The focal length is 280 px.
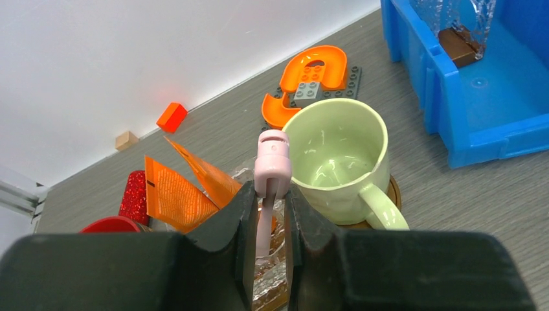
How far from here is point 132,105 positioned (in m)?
0.502

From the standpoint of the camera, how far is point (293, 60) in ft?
1.453

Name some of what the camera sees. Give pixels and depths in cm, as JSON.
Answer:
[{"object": "slim pale pink toothbrush", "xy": [272, 155], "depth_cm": 11.1}, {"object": "orange tapered toothpaste tubes", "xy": [178, 194], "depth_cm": 19.6}, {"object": "pale green ceramic mug", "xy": [336, 155], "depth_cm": 29.4}]

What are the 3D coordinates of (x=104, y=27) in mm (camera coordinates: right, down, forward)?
(-249, -188, 406)

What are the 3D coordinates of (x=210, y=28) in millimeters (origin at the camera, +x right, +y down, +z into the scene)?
(-103, -207, 451)

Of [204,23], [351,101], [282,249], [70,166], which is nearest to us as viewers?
[282,249]

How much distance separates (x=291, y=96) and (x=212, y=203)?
0.247 meters

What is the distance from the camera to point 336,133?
0.877 feet

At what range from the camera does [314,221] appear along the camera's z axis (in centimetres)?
9.3

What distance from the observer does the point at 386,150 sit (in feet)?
0.652

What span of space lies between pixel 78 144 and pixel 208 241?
1.879ft

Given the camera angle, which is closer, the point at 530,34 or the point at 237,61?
the point at 530,34

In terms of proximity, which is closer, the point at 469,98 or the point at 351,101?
the point at 351,101

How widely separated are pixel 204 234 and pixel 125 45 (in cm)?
45.3

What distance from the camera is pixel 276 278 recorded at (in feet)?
0.661

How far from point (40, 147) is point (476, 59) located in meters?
0.703

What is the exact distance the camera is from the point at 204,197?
21.6 cm

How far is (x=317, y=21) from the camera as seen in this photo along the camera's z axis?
495 mm
